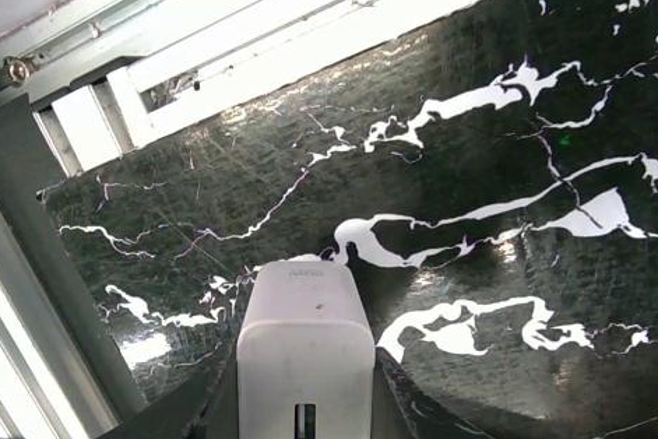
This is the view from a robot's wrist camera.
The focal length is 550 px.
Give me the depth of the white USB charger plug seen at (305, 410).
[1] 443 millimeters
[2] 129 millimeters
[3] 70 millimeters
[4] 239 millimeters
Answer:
2
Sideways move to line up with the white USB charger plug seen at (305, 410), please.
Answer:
1 millimeter left
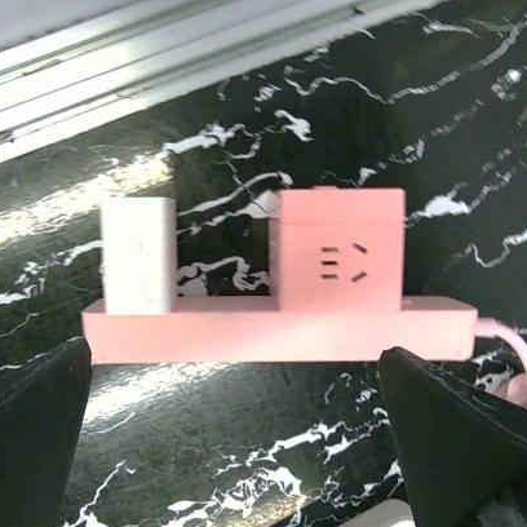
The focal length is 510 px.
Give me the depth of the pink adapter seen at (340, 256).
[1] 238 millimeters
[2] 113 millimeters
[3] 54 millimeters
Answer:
1
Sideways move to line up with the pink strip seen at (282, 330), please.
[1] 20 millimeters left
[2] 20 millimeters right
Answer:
2
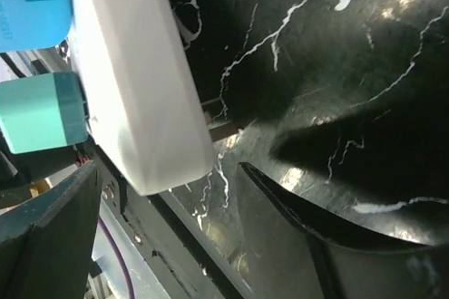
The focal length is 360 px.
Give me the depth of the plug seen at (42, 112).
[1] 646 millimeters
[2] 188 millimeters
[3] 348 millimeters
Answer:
2
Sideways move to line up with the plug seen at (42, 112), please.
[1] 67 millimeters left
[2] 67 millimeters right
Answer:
1
